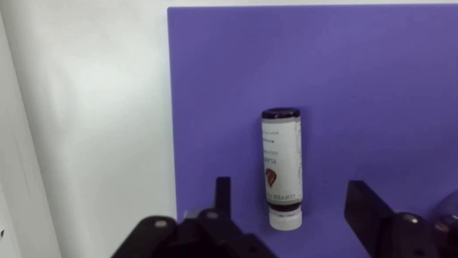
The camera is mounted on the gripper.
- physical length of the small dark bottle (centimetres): 8.4
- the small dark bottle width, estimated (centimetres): 2.5
